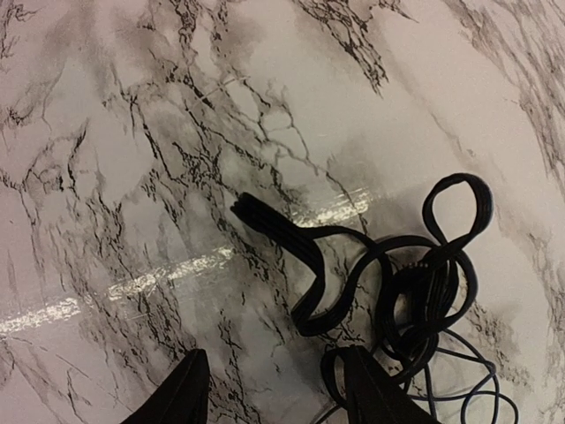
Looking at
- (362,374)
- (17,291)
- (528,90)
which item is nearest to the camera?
(362,374)

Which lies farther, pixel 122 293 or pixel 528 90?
pixel 528 90

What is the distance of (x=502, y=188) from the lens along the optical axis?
0.415ft

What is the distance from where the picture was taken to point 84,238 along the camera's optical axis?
11.2 centimetres

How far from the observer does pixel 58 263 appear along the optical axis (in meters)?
0.11

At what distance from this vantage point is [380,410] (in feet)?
0.20

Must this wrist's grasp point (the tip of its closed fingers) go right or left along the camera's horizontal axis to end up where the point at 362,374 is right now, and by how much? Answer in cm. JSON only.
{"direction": "right", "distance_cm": 2.4}

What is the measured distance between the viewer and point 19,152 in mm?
112

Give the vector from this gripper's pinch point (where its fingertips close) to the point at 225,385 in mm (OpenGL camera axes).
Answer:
(-22, -21, -17)

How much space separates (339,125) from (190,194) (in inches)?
2.65

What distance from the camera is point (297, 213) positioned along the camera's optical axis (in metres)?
0.12

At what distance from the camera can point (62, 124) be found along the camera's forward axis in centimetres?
11.5

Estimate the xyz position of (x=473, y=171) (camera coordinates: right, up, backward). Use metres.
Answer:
(0.096, 0.018, -0.126)

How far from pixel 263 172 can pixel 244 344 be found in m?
0.07

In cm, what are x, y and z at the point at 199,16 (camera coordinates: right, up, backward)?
(-3.6, 9.3, -12.4)

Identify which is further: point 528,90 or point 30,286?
point 528,90

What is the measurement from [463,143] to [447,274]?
0.212 feet

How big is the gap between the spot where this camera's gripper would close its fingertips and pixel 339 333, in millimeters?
33

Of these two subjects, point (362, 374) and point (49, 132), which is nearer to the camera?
point (362, 374)

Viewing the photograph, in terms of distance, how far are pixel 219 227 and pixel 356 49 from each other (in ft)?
0.34

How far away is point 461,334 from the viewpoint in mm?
119

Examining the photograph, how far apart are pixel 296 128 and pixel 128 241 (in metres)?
0.08

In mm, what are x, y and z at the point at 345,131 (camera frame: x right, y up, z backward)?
(30, 33, -123)

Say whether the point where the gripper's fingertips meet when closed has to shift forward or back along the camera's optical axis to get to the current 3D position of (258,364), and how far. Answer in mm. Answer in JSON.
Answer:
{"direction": "forward", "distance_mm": 19}

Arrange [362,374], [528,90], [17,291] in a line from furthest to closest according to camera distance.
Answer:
[528,90] → [17,291] → [362,374]

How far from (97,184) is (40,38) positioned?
4.12 inches

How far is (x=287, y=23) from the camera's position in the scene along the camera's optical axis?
0.413 ft
